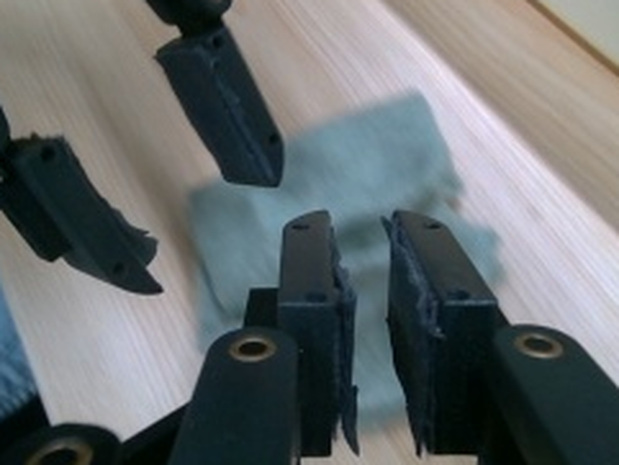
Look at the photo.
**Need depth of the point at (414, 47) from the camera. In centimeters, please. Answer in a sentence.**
The point at (414, 47) has a depth from the camera of 21.2 centimeters.

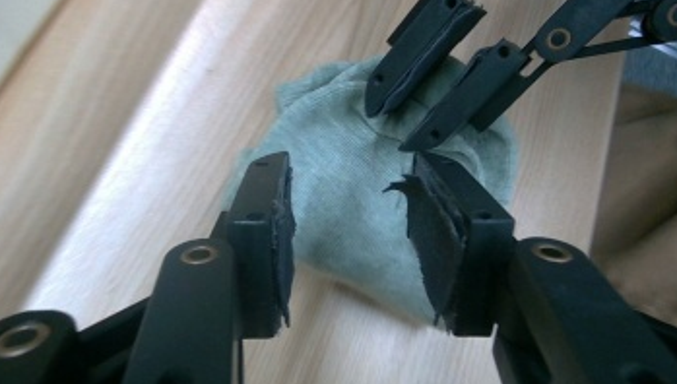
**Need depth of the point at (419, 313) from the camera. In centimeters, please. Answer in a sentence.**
The point at (419, 313) has a depth from the camera of 13.4 centimeters.

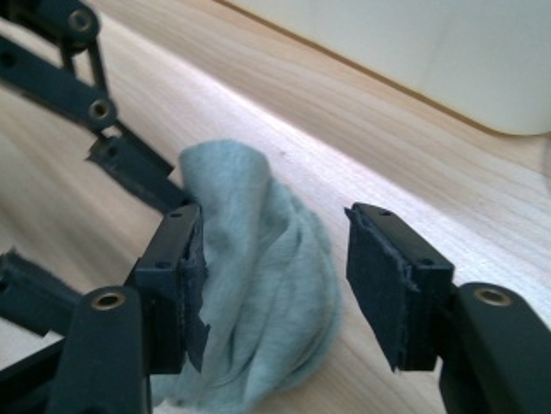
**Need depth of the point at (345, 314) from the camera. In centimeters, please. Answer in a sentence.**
The point at (345, 314) has a depth from the camera of 14.1 centimeters.

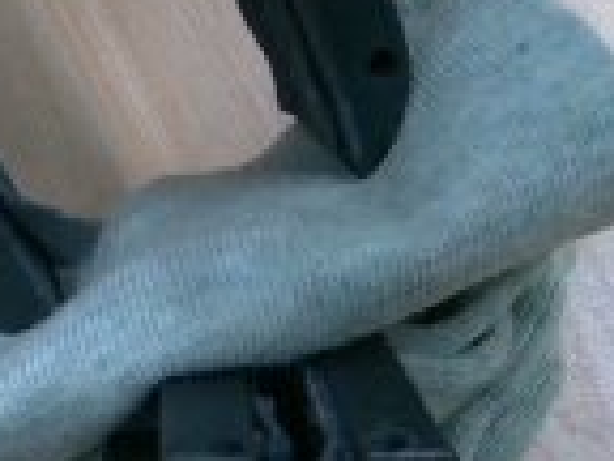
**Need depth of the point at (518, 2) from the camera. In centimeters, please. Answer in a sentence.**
The point at (518, 2) has a depth from the camera of 9.1 centimeters.

